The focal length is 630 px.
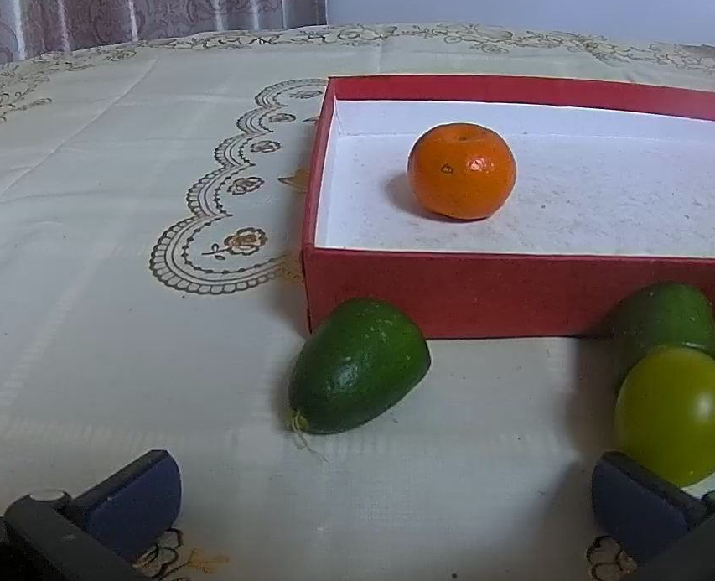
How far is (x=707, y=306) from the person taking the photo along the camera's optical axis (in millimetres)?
165

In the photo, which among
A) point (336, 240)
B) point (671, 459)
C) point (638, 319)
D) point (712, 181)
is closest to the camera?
point (671, 459)

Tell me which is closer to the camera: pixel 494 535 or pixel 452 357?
pixel 494 535

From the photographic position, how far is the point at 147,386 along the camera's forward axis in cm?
18.3

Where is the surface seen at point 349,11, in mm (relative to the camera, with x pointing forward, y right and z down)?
(1258, -23, -602)

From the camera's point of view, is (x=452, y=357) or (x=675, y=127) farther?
(x=675, y=127)

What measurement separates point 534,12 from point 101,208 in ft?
3.439

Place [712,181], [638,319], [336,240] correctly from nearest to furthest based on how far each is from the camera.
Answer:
[638,319] < [336,240] < [712,181]

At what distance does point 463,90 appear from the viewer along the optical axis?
32.8cm

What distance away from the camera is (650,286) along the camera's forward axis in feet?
0.574

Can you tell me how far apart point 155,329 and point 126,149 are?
18.3 cm

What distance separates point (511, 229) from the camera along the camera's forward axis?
25.0cm

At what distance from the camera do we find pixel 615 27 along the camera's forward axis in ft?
3.388

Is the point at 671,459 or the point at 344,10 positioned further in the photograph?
the point at 344,10

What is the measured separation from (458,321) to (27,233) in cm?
20.6

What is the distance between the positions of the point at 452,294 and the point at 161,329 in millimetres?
98

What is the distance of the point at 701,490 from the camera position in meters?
0.139

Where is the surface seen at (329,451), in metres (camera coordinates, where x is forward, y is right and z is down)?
(0.160, -0.007, 0.042)

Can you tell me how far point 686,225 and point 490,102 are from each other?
13.0cm

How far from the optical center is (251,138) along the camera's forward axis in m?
0.351

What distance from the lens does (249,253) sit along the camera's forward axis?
245mm

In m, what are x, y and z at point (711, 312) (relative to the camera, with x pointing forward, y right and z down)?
(0.166, 0.105, 0.006)

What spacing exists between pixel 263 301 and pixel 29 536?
145 millimetres
